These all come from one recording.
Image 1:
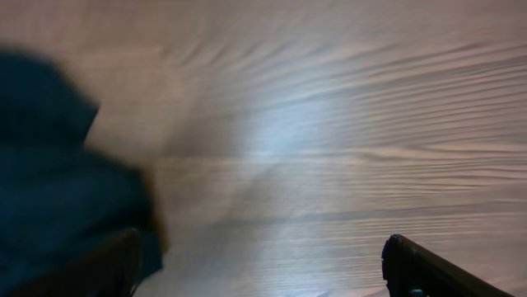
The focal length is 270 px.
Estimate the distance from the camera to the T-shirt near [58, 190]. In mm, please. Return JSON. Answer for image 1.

{"value_mm": 256}

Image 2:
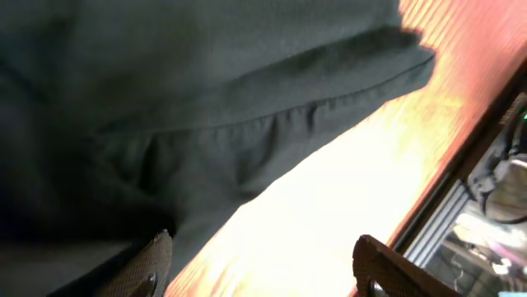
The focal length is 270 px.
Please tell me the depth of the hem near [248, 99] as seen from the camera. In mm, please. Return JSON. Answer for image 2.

{"value_mm": 158}

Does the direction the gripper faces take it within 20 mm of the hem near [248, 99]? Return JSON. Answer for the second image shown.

{"value": false}

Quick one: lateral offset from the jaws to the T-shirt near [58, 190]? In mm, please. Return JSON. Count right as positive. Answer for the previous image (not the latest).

{"right_mm": -199}

